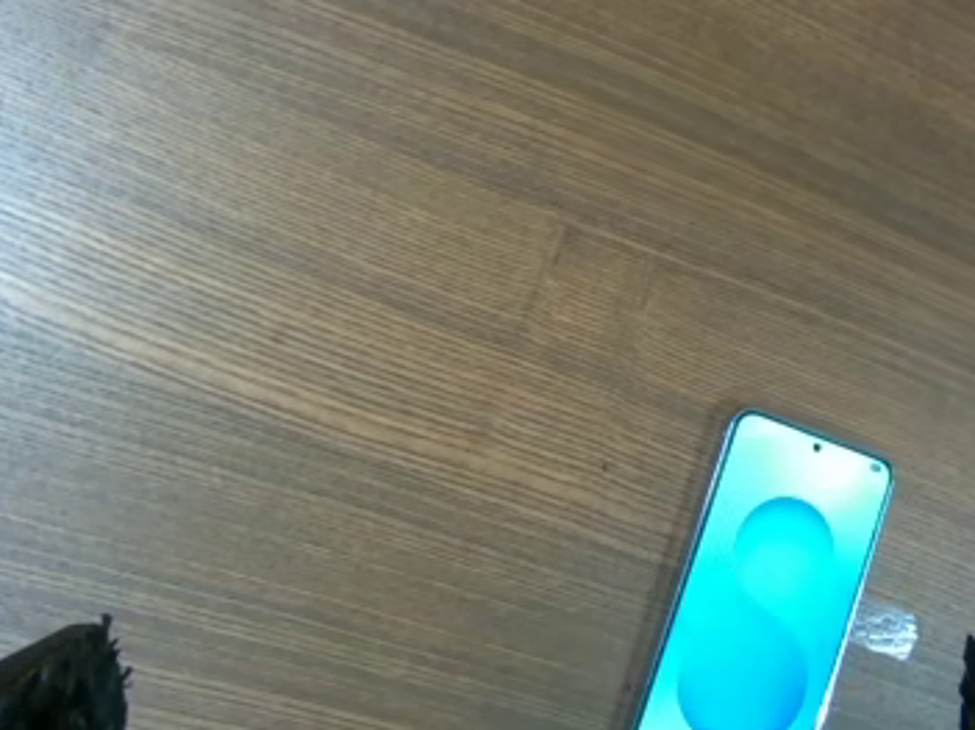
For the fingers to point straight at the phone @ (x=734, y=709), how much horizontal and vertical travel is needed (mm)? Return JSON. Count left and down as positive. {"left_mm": -64, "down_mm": 185}
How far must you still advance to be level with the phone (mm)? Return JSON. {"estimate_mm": 168}
